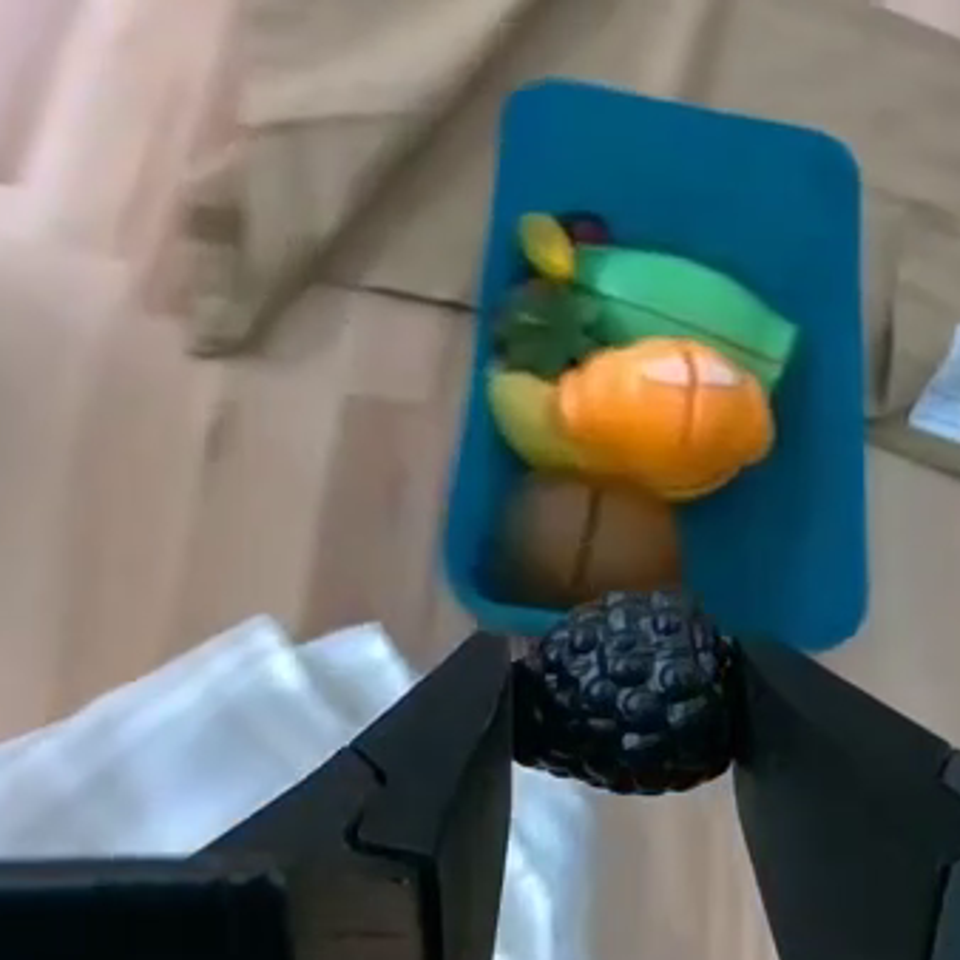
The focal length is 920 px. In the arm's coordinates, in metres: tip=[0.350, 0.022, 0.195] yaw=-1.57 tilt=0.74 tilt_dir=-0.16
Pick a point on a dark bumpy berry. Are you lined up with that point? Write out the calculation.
Dark bumpy berry: at (623, 680)
Spot straight below the gripper: (636, 680)
Offset right in the picture ≈ -0.004 m
Offset up in the picture ≈ -0.002 m
Picture right, in the arm's axes = (cos(yaw), sin(yaw)) = (cos(-1.57), sin(-1.57)) = (0.001, -1.000)
Picture up, in the arm's axes = (-sin(yaw), cos(yaw)) = (1.000, 0.001)
Move = offset right × picture right + offset up × picture up = -0.004 × (0.001, -1.000) + (-0.002) × (1.000, 0.001) = (-0.002, 0.004) m
New position = tip + move = (0.350, 0.022) + (-0.002, 0.004) = (0.348, 0.026) m
Distance to move = √((-0.002)² + 0.004²) = 0.004 m
Lined up (within 0.02 m)? 0.004 < 0.02, so yes
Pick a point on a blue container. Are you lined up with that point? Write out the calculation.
Blue container: at (725, 188)
Spot straight below the gripper: (636, 680)
Offset right in the picture ≈ 0.076 m
Offset up in the picture ≈ 0.216 m
Picture right, in the arm's axes = (cos(yaw), sin(yaw)) = (cos(-1.57), sin(-1.57)) = (0.001, -1.000)
Picture up, in the arm's axes = (-sin(yaw), cos(yaw)) = (1.000, 0.001)
Move = offset right × picture right + offset up × picture up = 0.076 × (0.001, -1.000) + 0.216 × (1.000, 0.001) = (0.216, -0.076) m
New position = tip + move = (0.350, 0.022) + (0.216, -0.076) = (0.566, -0.054) m
Distance to move = √(0.216² + (-0.076)²) = 0.229 m
Lined up (within 0.02 m)? 0.229 ≥ 0.02, so no
